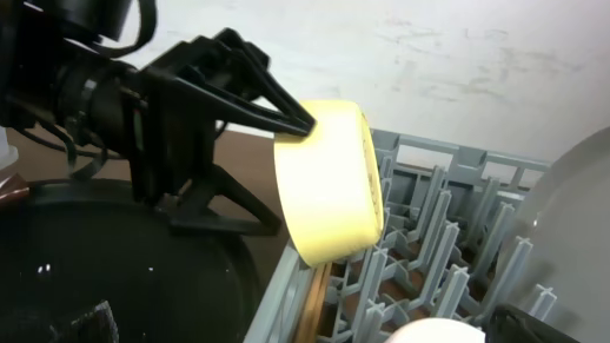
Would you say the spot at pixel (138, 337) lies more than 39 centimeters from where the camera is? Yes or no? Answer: no
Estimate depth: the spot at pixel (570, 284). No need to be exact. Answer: About 29 centimeters.
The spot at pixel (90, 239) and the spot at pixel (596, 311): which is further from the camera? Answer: The spot at pixel (90, 239) sits farther back.
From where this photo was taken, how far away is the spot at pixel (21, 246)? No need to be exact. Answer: 34 centimeters or so.
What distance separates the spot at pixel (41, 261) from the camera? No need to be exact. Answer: Close to 33 centimeters.
